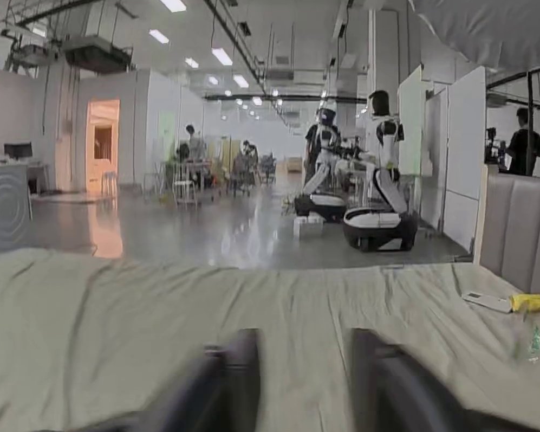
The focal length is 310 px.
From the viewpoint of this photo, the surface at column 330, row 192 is 430 centimetres away.
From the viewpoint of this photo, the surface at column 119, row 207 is 520 centimetres away.
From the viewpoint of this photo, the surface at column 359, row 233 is 277 centimetres away.
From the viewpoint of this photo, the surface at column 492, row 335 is 54 centimetres away.
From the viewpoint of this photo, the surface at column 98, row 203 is 545 centimetres away.
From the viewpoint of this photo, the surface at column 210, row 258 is 282 centimetres away.
